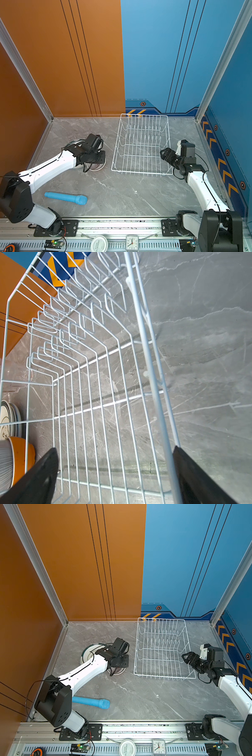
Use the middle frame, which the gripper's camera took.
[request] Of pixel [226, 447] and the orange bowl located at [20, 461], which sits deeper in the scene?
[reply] the orange bowl located at [20, 461]
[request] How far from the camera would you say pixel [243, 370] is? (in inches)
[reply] 6.5 in
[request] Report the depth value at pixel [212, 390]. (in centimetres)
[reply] 17.8 cm
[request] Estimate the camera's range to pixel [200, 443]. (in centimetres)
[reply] 17.8 cm
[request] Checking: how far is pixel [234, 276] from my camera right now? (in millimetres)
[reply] 180 mm
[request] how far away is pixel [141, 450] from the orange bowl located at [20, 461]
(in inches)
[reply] 11.8 in
